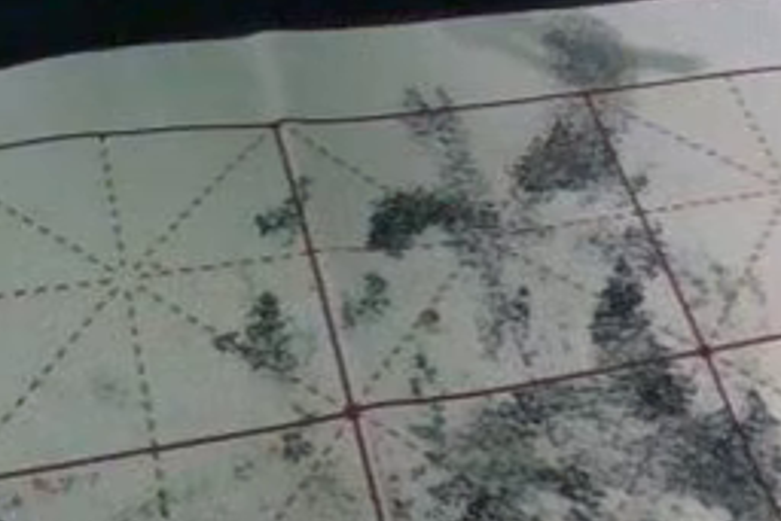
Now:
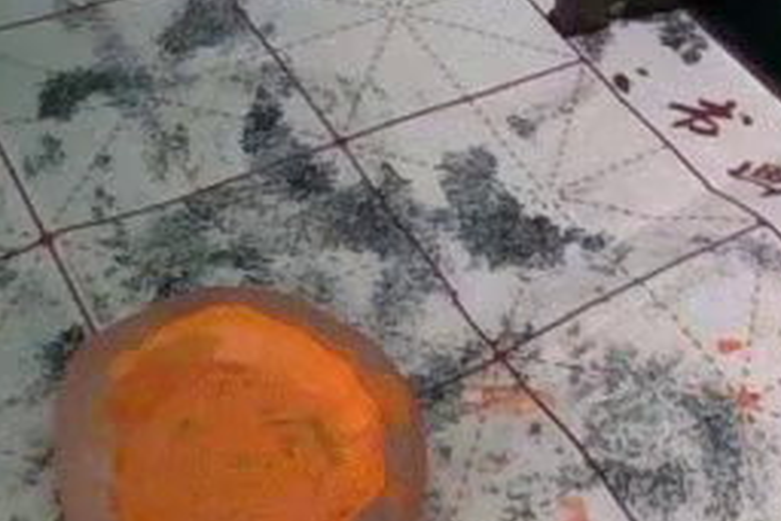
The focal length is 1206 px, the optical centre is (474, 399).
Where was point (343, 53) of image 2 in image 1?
[722, 232]
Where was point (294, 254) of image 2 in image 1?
[632, 492]
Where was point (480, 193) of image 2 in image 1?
out of view
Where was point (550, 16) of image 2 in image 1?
out of view
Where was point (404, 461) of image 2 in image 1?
out of view
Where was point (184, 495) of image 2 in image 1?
out of view
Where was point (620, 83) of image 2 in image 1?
out of view
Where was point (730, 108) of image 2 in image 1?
out of view
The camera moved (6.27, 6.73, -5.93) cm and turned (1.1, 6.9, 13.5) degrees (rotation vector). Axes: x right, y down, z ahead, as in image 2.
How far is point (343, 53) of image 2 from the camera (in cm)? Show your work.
In image 1: (722, 232)
Lens distortion: small
Without the rotation = (722, 232) rotated by (-1.1, -6.9, -13.5) degrees = (532, 222)
Parallax in x = 532 - 343 = 189 px
Pixels from centre = 532 - 474 = 58 px
Depth = (focal length * move right - pixels from centre * move ahead) / parallax = (1206 * 6.27 - 58 * (-5.93)) / 189 = (7561.62 - (-343.94)) / 189 = 7905.56 / 189 = 41.8 cm
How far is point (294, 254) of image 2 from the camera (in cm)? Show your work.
In image 1: (632, 492)
Lens distortion: small
Without the rotation = (632, 492) rotated by (-1.1, -6.9, -13.5) degrees = (507, 492)
Parallax in y = 492 - 254 = 238 px
Pixels from centre = 492 - 399 = 93 px
Depth = (focal length * move down - pixels from centre * move ahead) / parallax = (1206 * 6.73 - 93 * (-5.93)) / 238 = (8116.38 - (-551.49)) / 238 = 8667.87 / 238 = 36.4 cm
